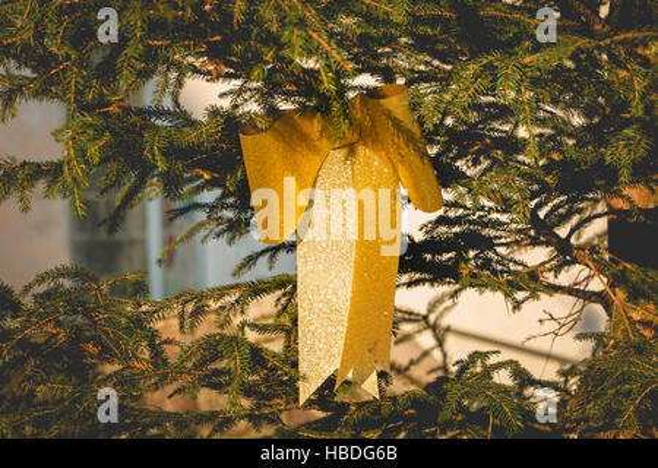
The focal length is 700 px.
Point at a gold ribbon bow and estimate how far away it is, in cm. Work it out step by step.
Location: (354, 240)
Edges: (337, 386), (354, 97)
Apparent size = √((354 - 337)² + (386 - 97)²) = 289 px
Real size ≈ 25.0 cm
Distance = focal length × real size / apparent size = 700 × 25.0 / 289 = 60.6 cm
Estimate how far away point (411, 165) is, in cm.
60.8
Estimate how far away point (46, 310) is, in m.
0.62
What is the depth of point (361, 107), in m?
0.60
